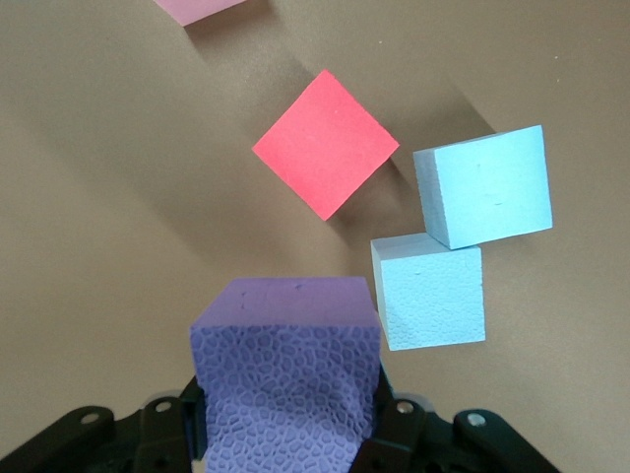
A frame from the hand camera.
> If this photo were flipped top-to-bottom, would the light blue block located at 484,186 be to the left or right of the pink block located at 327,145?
right
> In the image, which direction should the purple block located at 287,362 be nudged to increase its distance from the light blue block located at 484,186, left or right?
left
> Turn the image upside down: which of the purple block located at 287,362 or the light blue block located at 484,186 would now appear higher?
the purple block
